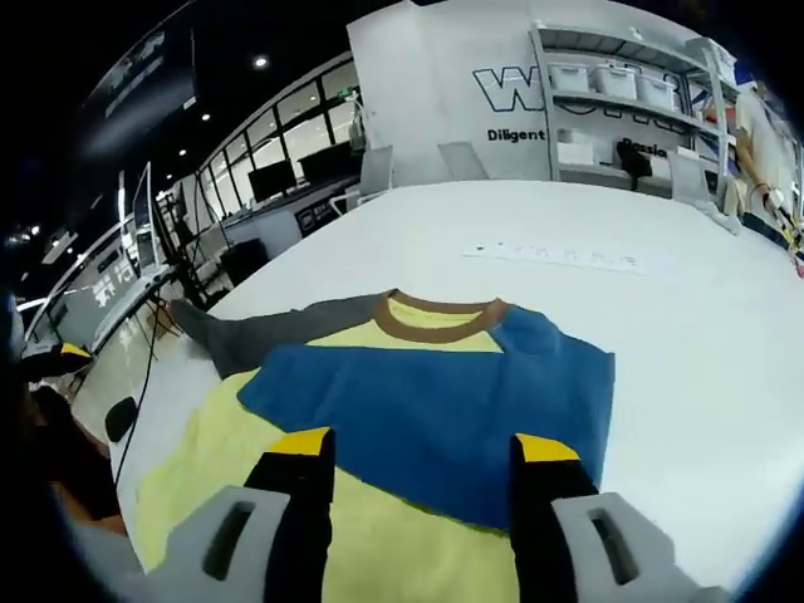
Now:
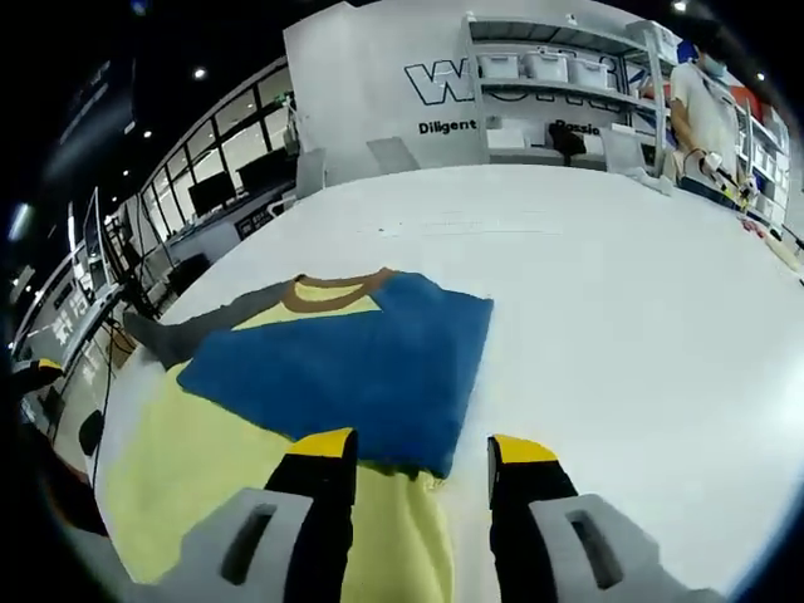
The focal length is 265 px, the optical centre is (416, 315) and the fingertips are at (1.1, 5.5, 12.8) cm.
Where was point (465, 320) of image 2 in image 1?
[595, 378]
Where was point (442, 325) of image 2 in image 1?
[574, 383]
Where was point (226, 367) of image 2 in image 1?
[303, 392]
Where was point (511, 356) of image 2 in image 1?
[634, 420]
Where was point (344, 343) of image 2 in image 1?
[465, 390]
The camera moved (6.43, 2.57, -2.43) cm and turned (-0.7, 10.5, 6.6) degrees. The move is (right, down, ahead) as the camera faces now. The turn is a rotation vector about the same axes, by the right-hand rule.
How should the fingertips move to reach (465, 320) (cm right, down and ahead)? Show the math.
Match in image 1: (595, 378)
Lens distortion: too large to triangulate
Depth ≈ 20.2 cm
Right of the camera = (x - centre x) × depth / focal length = (465 - 416) × 20.2 / 265 = 3.7 cm
Down from the camera = (y - centre y) × depth / focal length = (320 - 315) × 20.2 / 265 = 0.4 cm
From the fingertips = (right, down, depth) - fingertips = (3.7, 0.4, 20.2) - (1.1, 5.5, 12.8) = (2.6, -5.1, 7.4) cm
Between the fingers? no
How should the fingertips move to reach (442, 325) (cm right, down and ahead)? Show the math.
Match in image 1: (574, 383)
Lens distortion: too large to triangulate
Depth ≈ 20.3 cm
Right of the camera = (x - centre x) × depth / focal length = (442 - 416) × 20.3 / 265 = 2.0 cm
Down from the camera = (y - centre y) × depth / focal length = (325 - 315) × 20.3 / 265 = 0.8 cm
From the fingertips = (right, down, depth) - fingertips = (2.0, 0.8, 20.3) - (1.1, 5.5, 12.8) = (0.9, -4.7, 7.5) cm
Between the fingers? no
